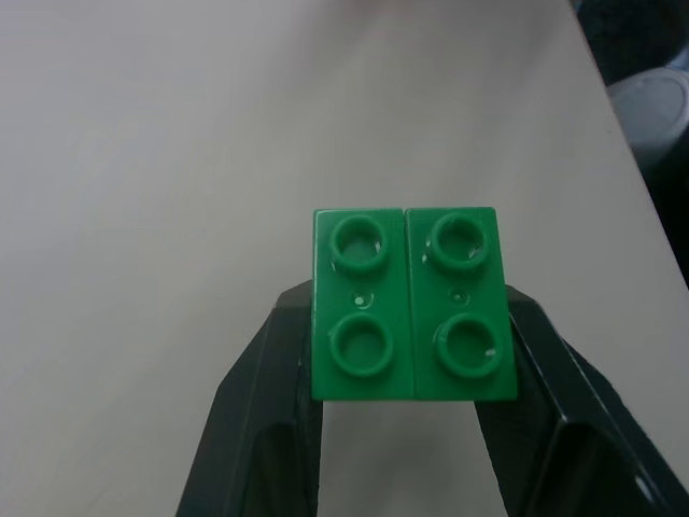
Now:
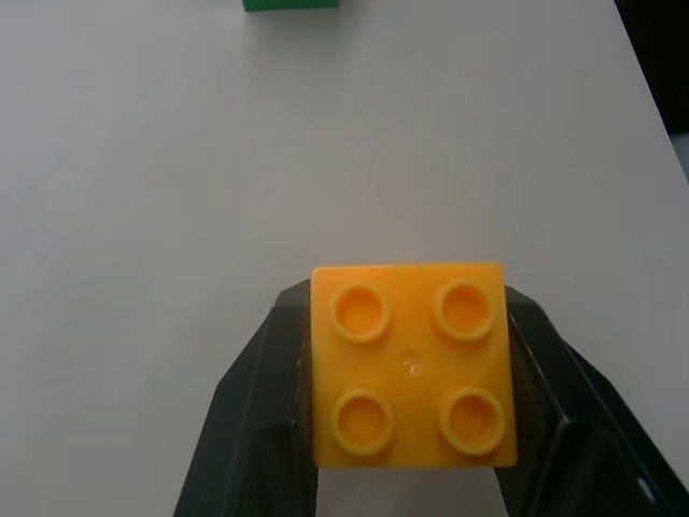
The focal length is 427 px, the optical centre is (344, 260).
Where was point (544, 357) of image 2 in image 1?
on the gripper
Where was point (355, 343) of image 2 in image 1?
moved
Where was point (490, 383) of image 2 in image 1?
moved
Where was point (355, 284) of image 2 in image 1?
moved
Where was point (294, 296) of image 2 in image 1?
on the gripper
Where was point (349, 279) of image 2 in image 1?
moved
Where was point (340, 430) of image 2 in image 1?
moved
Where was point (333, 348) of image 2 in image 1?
moved
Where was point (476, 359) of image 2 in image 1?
moved
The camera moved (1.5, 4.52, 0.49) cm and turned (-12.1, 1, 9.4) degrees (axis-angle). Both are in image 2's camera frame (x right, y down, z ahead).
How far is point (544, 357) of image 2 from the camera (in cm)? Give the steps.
In image 1: it moves with the camera, so can't triangulate
Depth ≈ 6.5 cm
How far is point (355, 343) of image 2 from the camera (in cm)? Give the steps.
In image 1: it moved, so can't triangulate
Depth ≈ 7.1 cm
